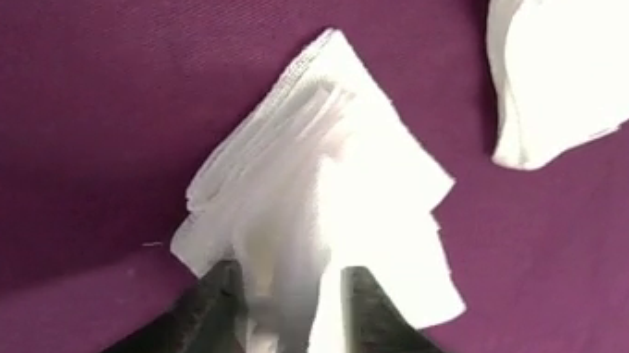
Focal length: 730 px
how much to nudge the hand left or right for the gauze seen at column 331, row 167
8 millimeters right

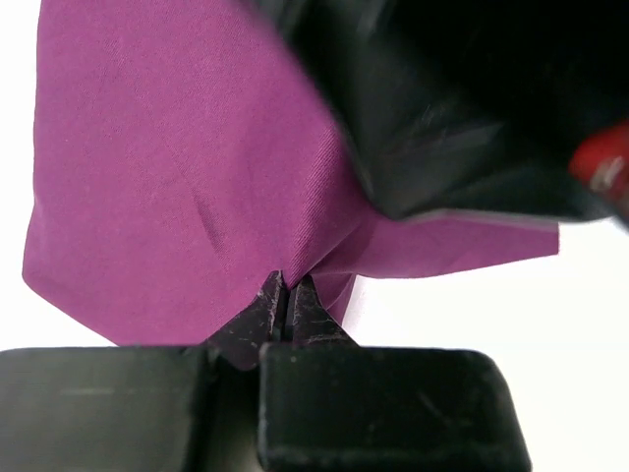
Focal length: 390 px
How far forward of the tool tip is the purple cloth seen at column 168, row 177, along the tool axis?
~50 millimeters

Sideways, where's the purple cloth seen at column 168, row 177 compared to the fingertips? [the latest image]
58 millimeters left

